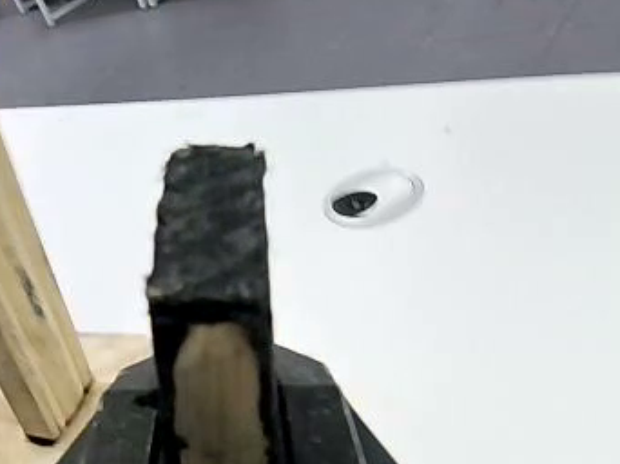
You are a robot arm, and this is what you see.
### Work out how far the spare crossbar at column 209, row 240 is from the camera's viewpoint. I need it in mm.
63mm

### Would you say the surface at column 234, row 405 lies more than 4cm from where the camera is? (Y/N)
Y

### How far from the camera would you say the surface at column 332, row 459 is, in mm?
66mm

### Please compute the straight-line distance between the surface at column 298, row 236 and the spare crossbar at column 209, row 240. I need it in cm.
27.5cm

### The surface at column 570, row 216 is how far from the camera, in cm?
29.6cm

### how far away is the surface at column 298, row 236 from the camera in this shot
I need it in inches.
13.3in

